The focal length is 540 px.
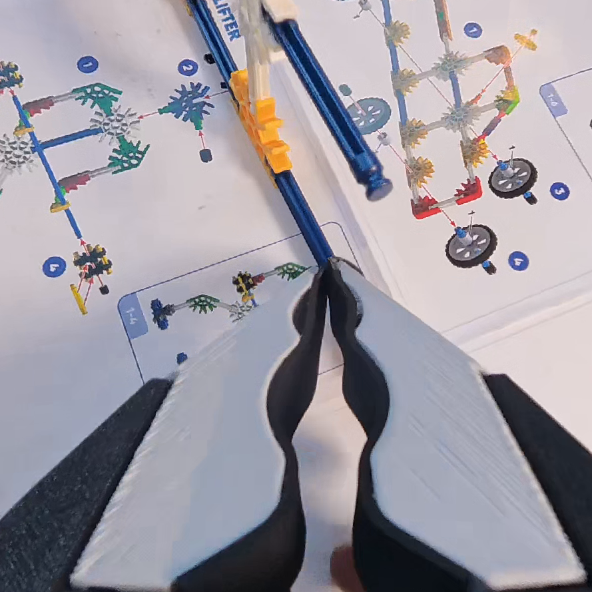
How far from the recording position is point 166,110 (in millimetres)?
191

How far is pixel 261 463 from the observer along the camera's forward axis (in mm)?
78

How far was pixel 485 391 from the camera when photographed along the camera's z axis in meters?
0.089

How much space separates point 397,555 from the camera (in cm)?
6.7

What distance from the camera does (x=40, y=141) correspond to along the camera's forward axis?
186 mm

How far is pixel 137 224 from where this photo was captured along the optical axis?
0.177 m

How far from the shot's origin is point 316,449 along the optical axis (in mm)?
153

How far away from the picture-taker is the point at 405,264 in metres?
0.172

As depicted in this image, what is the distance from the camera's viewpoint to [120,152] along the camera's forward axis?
18.5cm
